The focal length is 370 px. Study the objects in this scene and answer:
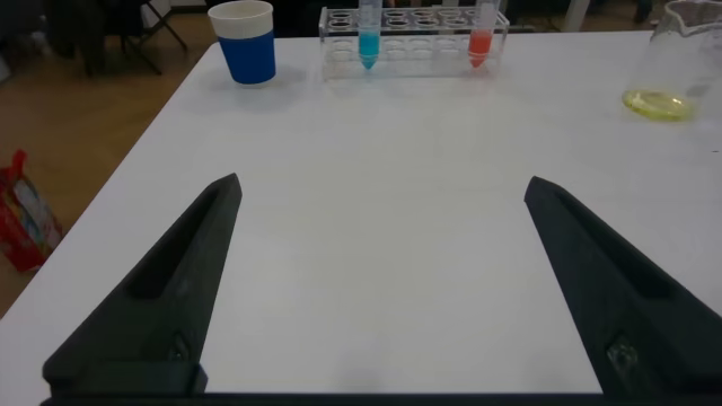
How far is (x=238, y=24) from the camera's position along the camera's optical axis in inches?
16.49

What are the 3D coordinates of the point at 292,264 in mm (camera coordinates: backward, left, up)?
(-276, 47, -48)

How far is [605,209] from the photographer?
1.027 feet

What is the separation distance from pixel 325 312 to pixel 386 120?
249 millimetres

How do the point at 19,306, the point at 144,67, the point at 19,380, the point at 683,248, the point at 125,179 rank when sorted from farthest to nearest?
1. the point at 144,67
2. the point at 125,179
3. the point at 683,248
4. the point at 19,306
5. the point at 19,380

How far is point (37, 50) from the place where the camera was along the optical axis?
2.458m

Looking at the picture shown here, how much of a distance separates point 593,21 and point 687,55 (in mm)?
2998

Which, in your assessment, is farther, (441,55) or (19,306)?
(441,55)

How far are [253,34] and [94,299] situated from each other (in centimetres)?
32.8

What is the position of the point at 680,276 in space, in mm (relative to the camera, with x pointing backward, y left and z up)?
(-263, -238, -55)

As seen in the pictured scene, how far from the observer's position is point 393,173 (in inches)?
13.85

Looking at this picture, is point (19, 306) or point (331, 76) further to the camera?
point (331, 76)

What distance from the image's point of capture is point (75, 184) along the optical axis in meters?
1.457

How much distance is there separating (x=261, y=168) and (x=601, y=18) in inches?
132.62

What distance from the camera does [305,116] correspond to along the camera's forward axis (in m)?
0.429

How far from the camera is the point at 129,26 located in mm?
2289

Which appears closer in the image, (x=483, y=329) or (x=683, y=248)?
(x=483, y=329)

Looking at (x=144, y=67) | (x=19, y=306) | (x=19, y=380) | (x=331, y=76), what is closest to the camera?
(x=19, y=380)

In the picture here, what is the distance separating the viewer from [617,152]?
369 mm

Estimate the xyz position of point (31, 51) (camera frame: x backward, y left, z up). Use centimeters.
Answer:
(-245.2, 219.9, 102.3)

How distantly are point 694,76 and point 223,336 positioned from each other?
50.8 cm

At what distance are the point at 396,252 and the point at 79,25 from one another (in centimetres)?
239.3

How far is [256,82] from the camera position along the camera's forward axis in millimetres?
480
